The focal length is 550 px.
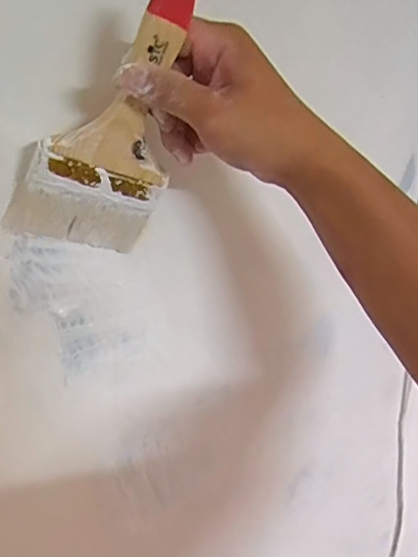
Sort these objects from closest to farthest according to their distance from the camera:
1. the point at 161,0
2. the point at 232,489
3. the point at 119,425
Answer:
1. the point at 161,0
2. the point at 119,425
3. the point at 232,489

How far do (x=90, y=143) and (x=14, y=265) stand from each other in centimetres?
10.9

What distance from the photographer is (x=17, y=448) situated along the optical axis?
443mm

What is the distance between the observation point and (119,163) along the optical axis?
1.203 ft

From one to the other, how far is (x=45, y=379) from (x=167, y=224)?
0.16m

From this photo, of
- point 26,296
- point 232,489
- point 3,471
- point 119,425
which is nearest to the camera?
point 26,296

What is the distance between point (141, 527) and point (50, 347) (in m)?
0.23

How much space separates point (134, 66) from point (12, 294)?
0.19m

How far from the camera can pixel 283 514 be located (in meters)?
0.67

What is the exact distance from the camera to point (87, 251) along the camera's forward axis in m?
0.42

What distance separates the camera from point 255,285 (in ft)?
1.71

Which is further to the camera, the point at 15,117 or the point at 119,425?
the point at 119,425

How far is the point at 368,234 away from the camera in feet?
1.13

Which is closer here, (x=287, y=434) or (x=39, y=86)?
(x=39, y=86)

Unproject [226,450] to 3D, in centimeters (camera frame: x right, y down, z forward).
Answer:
(1.8, 18.1, 58.0)

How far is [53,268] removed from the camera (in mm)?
411

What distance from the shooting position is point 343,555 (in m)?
0.80

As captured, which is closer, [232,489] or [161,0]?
[161,0]

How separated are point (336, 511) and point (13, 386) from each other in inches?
19.62

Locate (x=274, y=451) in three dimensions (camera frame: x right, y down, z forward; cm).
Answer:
(7.3, 19.4, 62.0)

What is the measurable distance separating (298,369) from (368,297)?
0.24 m

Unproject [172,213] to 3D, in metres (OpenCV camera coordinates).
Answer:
(-0.029, -0.051, 0.437)

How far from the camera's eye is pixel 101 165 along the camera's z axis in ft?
1.19
